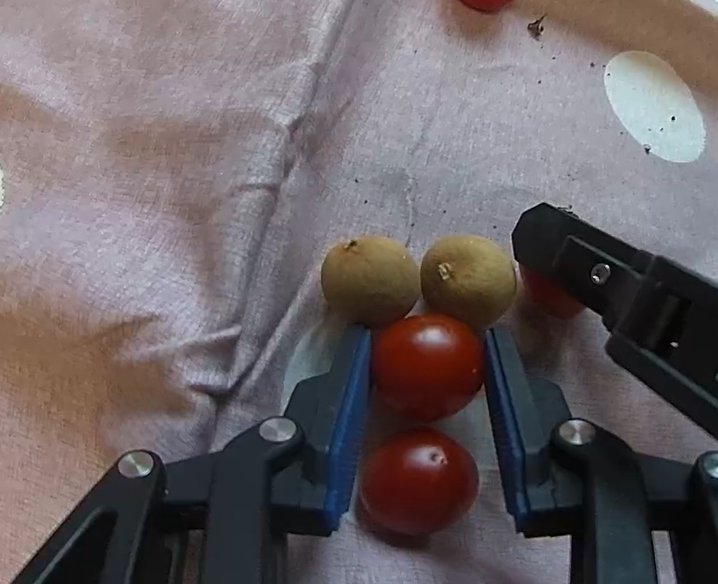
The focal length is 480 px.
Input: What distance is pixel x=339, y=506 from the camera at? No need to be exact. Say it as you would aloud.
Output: seventy-seven millimetres
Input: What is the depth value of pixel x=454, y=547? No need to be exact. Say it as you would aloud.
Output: one hundred fifteen millimetres
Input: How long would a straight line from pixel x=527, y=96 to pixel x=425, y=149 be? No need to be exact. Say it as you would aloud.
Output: fifty-six millimetres
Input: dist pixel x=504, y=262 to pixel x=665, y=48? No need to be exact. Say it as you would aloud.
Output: one hundred eighty-four millimetres
